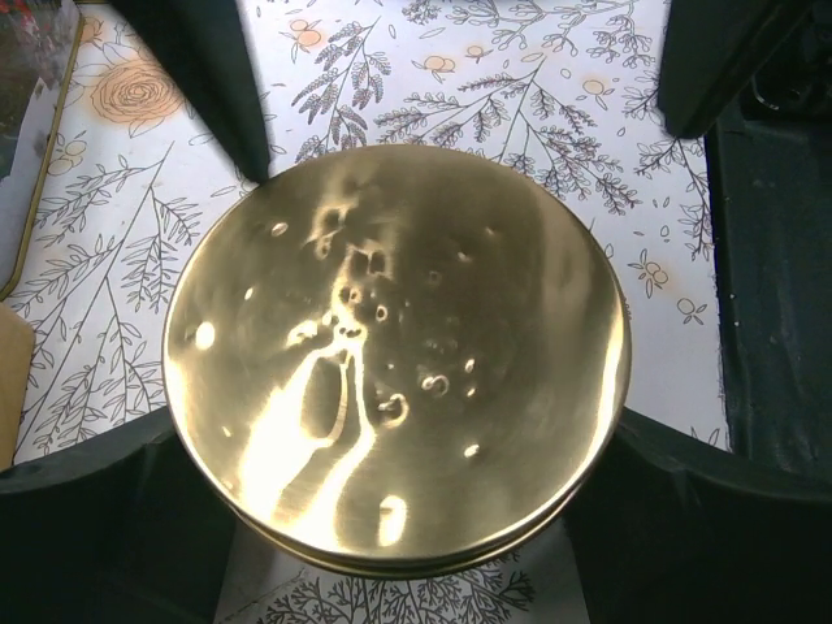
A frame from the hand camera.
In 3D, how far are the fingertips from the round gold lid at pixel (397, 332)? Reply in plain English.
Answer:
Straight-line range from the fingertips to the round gold lid at pixel (397, 332): 6.5 centimetres.
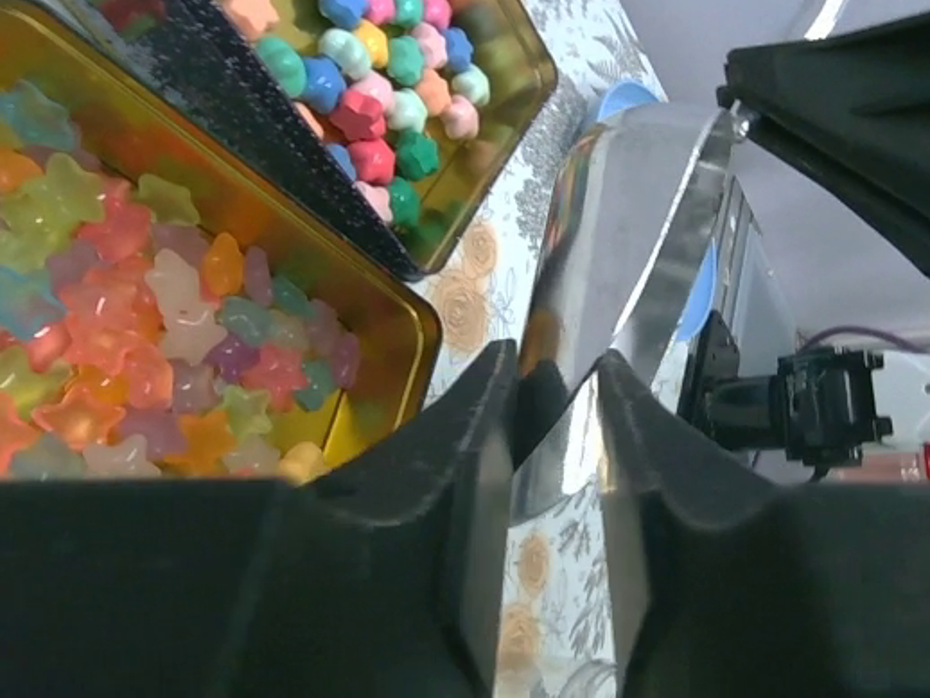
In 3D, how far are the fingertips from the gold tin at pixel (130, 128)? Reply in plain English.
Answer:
Straight-line range from the fingertips to the gold tin at pixel (130, 128): 14.9 centimetres.
